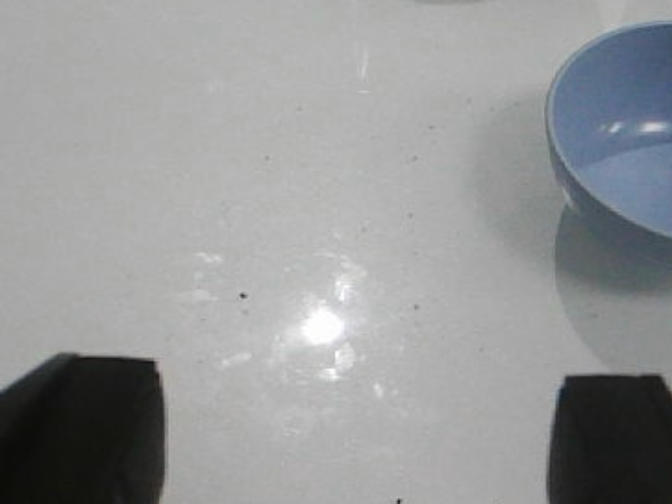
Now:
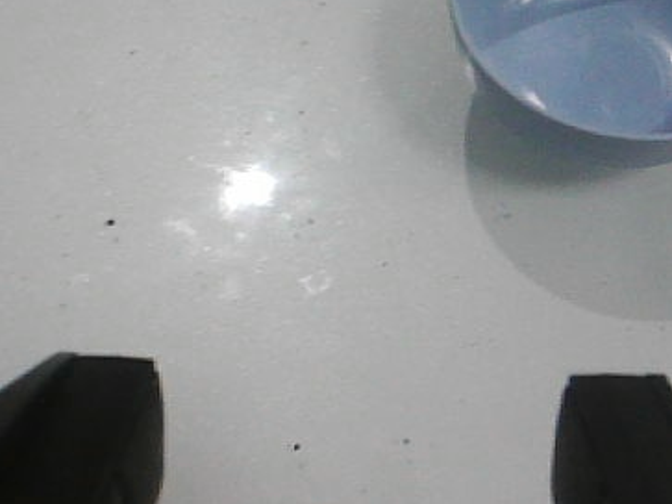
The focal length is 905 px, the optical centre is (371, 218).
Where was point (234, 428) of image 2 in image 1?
[341, 484]
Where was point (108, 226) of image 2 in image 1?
[238, 301]
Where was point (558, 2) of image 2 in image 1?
[641, 135]
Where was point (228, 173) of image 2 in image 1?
[345, 262]
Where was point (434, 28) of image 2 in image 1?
[528, 152]
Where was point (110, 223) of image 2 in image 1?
[239, 298]
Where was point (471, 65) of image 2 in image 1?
[563, 179]
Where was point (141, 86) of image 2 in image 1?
[272, 186]
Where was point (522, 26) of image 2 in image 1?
[608, 154]
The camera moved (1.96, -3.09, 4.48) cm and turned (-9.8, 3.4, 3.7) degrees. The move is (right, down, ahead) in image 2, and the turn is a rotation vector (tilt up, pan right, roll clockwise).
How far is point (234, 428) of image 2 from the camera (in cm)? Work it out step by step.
Match in image 1: (341, 484)
Lens distortion: small
With the camera's turn undone = (341, 484) rotated by (9.8, -3.4, -3.7) degrees = (301, 326)
Parallax in y = 326 − 428 = -102 px
Pixels from centre = 326 − 218 = 108 px
Depth = (focal length × move down − pixels from centre × move ahead) / parallax = (905 × (-3.09) − 108 × 4.48) / (-102) = (-2796.45 − 483.84) / (-102) = -3280.29 / (-102) = 32.2 cm
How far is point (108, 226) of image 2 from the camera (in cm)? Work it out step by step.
Match in image 1: (238, 301)
Lens distortion: small
With the camera's turn undone = (238, 301) rotated by (9.8, -3.4, -3.7) degrees = (183, 156)
Parallax in x = 183 − 108 = 75 px
Pixels from centre = 183 − 371 = -188 px
Depth = (focal length × move right − pixels from centre × move ahead) / parallax = (905 × 1.96 − (-188) × 4.48) / 75 = (1773.8 − (-842.24)) / 75 = 2616.04 / 75 = 34.9 cm
